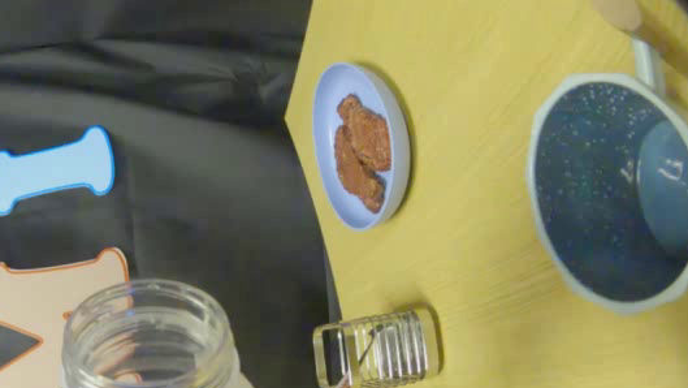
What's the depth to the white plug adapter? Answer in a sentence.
I can't answer that: there isn't a white plug adapter in the photo.
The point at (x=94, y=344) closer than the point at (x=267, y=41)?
Yes.
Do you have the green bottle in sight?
No.
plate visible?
Yes.
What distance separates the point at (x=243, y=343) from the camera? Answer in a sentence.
The image puts the point at (x=243, y=343) at a depth of 25.2 inches.
